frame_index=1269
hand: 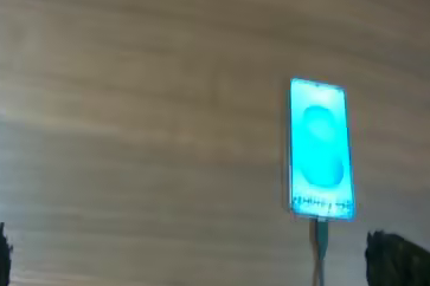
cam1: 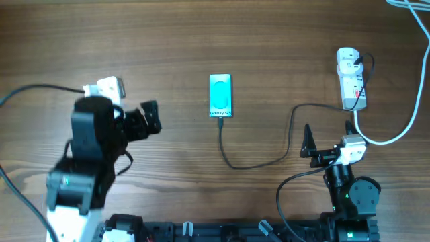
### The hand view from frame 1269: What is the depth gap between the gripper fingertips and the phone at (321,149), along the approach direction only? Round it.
28 cm

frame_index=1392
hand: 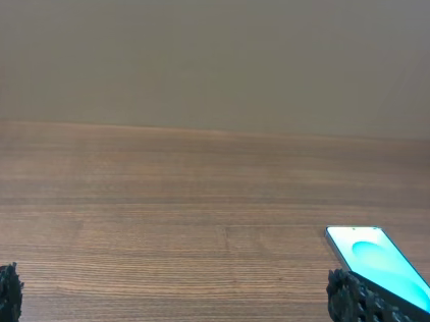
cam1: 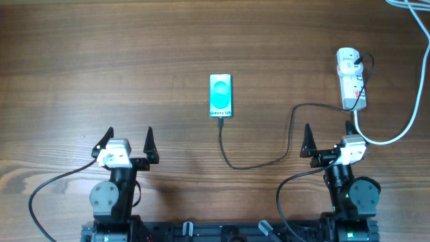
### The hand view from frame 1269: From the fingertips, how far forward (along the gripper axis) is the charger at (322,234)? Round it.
22 cm

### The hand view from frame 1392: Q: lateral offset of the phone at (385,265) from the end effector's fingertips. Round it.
Right 21 cm

